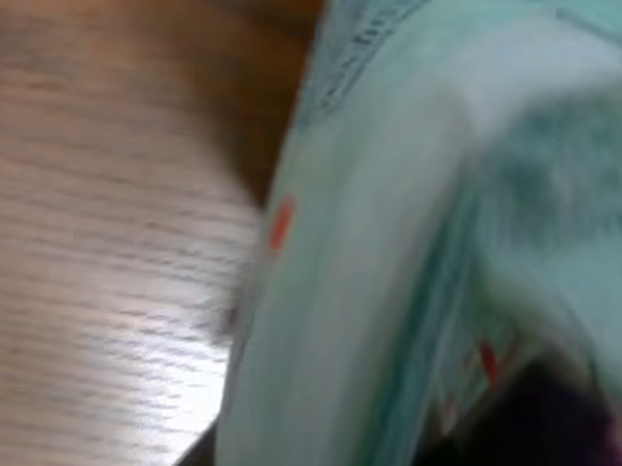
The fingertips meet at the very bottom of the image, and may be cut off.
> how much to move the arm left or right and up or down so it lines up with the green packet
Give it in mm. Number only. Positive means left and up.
[-14, 50]
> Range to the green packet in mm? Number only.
68
